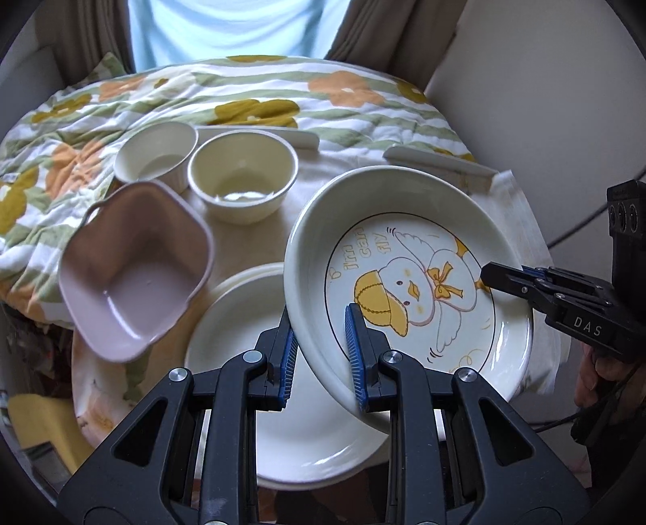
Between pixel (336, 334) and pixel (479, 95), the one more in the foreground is pixel (336, 334).
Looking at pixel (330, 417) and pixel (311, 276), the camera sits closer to pixel (311, 276).
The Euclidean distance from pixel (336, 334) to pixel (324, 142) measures 0.575 m.
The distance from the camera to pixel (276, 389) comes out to 0.069 m.
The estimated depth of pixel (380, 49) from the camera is 0.942 m.
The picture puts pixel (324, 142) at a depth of 0.600 m.
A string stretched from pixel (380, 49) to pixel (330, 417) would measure 1.412 m.
